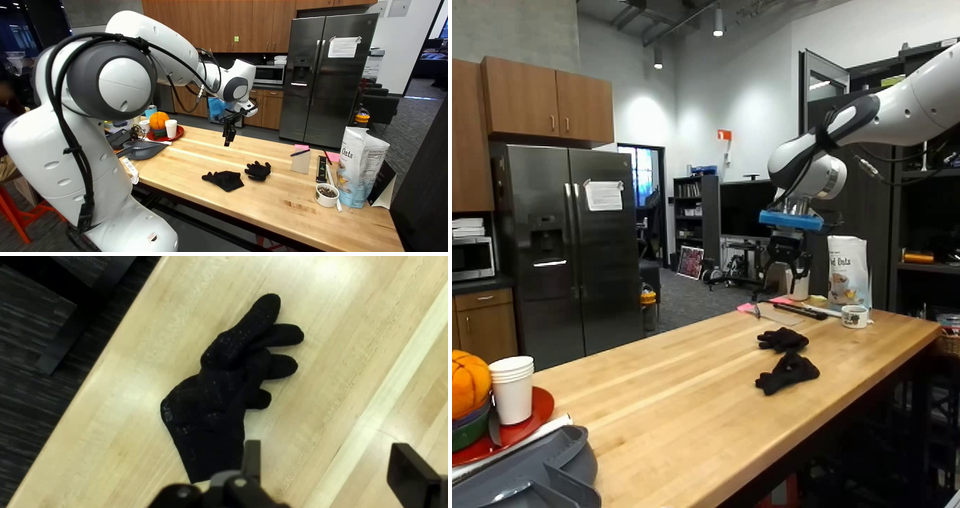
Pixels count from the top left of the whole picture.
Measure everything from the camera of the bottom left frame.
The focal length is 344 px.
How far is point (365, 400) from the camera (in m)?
0.38
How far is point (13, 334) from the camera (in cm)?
117.4
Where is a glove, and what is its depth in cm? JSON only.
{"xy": [221, 395], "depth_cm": 30.3}
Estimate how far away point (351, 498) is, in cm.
39.0
